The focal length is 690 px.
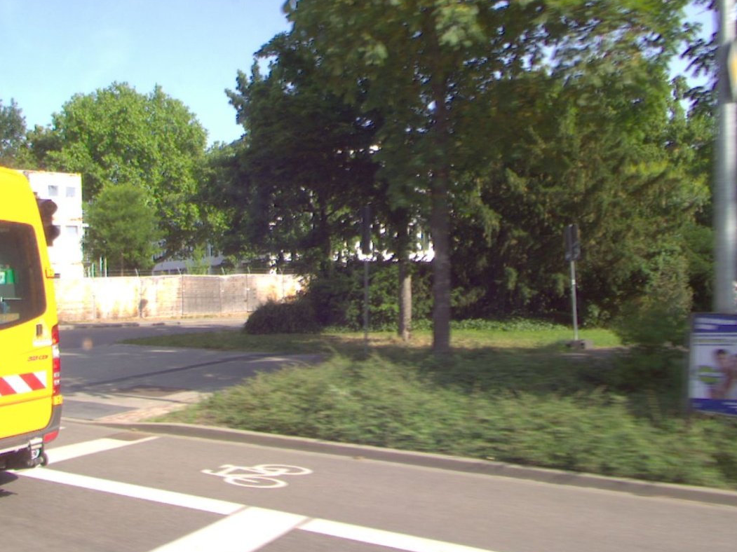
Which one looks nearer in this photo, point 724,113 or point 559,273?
point 724,113

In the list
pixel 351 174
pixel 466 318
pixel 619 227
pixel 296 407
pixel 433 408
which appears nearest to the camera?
pixel 433 408

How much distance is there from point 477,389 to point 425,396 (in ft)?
4.02

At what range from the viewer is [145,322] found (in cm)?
3333

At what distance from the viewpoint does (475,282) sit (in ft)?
86.8

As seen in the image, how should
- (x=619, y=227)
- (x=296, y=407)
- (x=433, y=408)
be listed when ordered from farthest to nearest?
(x=619, y=227)
(x=296, y=407)
(x=433, y=408)

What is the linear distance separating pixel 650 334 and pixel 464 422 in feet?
10.6

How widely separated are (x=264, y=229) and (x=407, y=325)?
21.3 feet

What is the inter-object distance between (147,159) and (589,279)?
42585mm

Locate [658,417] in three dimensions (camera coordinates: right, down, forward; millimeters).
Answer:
(2822, 1350, 7055)

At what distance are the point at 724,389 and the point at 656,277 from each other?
57.9 ft

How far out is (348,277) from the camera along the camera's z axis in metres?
23.9

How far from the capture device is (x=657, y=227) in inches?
1028

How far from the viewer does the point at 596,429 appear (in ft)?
20.3

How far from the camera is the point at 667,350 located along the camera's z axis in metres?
8.74

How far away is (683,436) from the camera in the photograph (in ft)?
20.2

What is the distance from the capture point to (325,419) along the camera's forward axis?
7.18 m

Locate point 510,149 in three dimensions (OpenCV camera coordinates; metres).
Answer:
(1.83, -1.59, 9.30)

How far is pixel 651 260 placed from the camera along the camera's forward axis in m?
24.2

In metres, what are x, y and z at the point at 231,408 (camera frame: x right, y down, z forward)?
(-1.71, 1.57, 8.34)

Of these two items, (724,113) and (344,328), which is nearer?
(724,113)

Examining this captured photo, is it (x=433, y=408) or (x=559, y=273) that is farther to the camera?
(x=559, y=273)

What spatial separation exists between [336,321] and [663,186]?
11.9 meters
